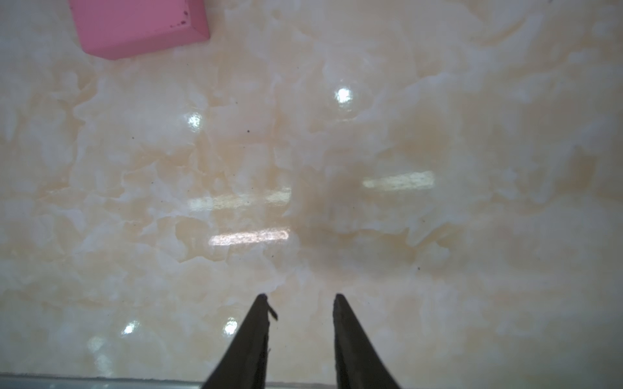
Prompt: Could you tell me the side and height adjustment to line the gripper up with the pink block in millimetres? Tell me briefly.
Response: Slide 90 millimetres left and 105 millimetres up.

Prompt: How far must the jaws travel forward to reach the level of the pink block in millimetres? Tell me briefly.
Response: Around 63 millimetres forward.

